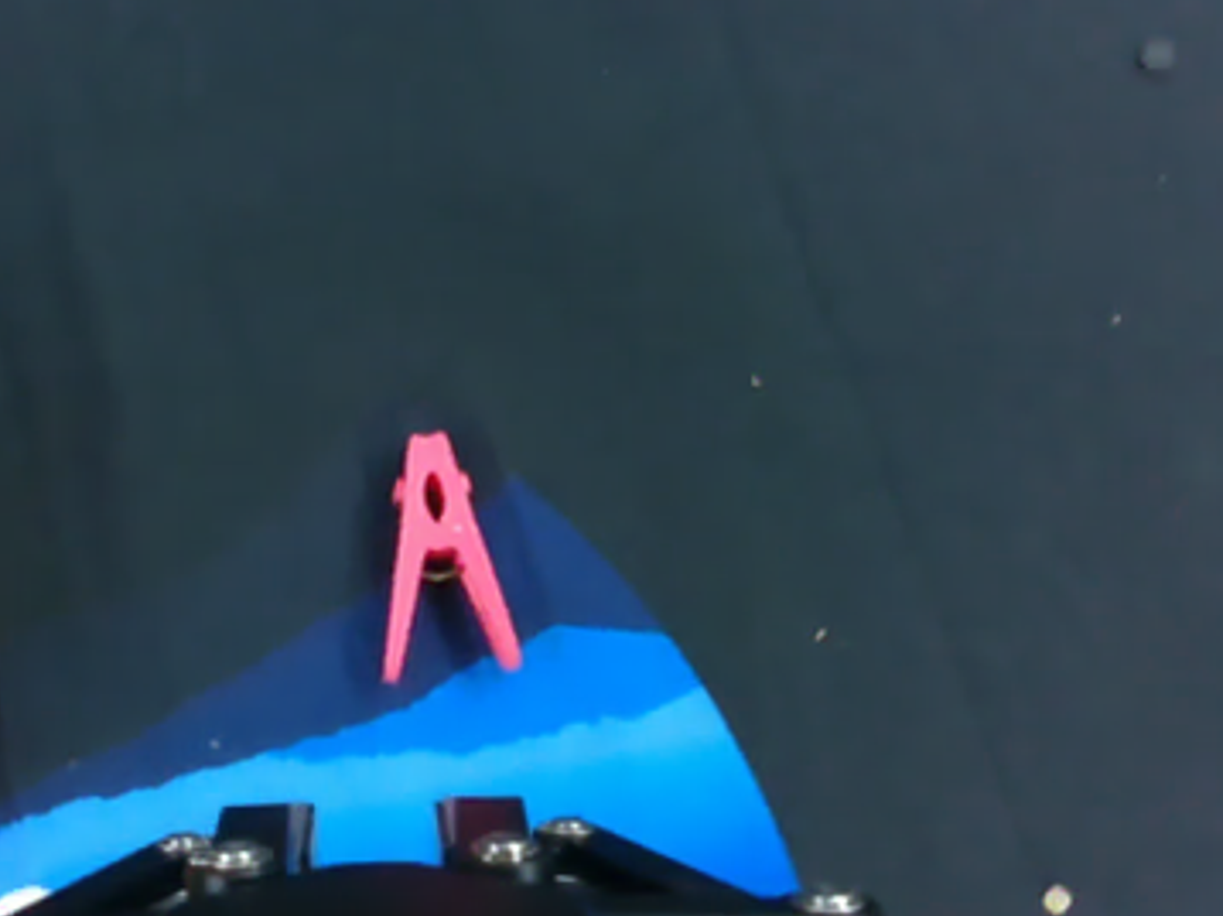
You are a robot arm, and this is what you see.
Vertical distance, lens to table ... 34.3 cm
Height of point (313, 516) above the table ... 0.0 cm
